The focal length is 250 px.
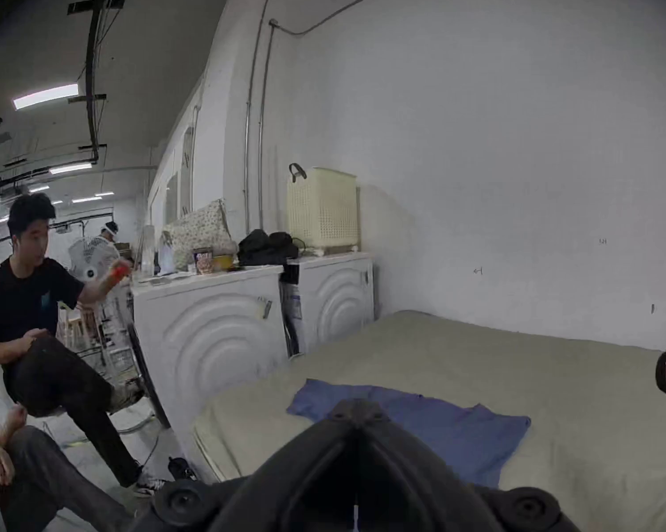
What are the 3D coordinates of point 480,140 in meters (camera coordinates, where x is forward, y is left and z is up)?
(1.050, -0.729, 0.672)

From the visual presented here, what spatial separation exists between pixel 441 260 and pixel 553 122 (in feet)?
3.183

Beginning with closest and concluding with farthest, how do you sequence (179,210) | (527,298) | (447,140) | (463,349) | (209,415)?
(209,415) < (463,349) < (527,298) < (447,140) < (179,210)

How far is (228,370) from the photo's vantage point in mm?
808

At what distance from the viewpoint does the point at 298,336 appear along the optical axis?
1105 mm

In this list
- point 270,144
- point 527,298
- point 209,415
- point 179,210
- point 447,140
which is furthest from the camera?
point 179,210

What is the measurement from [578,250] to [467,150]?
747mm

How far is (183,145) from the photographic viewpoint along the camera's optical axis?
226.2 cm

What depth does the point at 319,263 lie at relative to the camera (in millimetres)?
1137

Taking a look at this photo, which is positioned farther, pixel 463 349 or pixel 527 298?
pixel 527 298

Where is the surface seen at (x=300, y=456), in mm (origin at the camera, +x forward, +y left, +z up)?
(63, 12, -59)

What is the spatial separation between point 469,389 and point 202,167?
2.401m

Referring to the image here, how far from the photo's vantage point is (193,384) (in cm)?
70.5

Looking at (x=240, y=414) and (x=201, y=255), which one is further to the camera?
(x=201, y=255)

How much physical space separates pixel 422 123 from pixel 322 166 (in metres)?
0.841

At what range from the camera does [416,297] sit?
1409 mm

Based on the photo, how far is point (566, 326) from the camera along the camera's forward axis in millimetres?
809

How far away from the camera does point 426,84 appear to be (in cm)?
119.7

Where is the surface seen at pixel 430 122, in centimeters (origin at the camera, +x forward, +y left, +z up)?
(122.7, -52.6, 83.8)

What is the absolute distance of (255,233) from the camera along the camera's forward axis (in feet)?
3.744

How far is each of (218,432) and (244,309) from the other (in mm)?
445

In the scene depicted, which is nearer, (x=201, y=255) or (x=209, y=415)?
(x=209, y=415)

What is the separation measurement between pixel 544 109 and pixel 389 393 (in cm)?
143.9
